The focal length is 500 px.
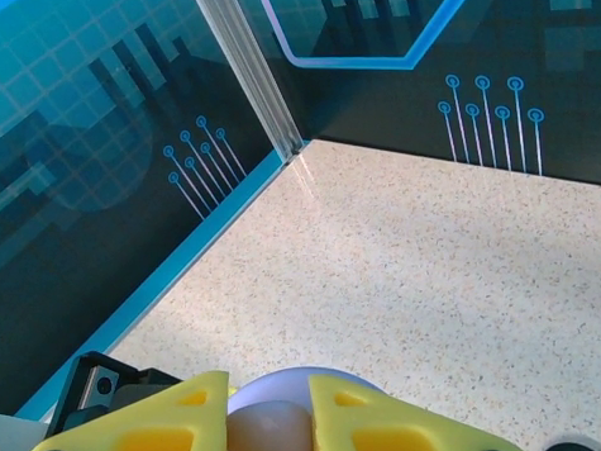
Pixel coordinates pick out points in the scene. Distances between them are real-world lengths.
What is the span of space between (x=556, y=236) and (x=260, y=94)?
0.498m

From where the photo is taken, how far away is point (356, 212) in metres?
0.690

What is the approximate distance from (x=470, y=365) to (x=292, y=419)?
16.97 inches

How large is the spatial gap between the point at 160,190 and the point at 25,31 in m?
0.285

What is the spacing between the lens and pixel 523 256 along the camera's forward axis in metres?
0.542

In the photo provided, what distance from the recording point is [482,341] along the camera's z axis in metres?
0.491

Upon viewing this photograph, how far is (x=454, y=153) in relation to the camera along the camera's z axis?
2.234 feet

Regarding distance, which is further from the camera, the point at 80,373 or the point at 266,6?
the point at 266,6

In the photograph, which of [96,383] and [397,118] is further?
[397,118]

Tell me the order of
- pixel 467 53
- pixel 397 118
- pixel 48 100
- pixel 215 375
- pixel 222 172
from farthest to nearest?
pixel 222 172, pixel 397 118, pixel 48 100, pixel 467 53, pixel 215 375

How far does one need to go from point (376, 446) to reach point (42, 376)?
29.68 inches

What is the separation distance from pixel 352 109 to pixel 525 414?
0.475 metres

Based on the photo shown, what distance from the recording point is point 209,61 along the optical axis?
765 mm

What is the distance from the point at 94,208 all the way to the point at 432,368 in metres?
0.494

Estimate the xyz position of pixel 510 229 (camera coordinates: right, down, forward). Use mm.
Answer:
(234, 5, 571)

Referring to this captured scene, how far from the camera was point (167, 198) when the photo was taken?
0.771m

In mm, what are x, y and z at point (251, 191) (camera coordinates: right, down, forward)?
(-84, -57, 836)

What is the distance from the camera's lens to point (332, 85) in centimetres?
74.0

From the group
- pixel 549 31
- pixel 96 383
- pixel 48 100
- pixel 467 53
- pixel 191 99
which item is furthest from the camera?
pixel 191 99

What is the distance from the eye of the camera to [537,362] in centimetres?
45.9

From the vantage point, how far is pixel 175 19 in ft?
2.323

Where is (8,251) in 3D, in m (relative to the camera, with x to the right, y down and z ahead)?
(-0.383, 0.034, 0.619)

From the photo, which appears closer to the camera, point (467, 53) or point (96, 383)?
point (96, 383)
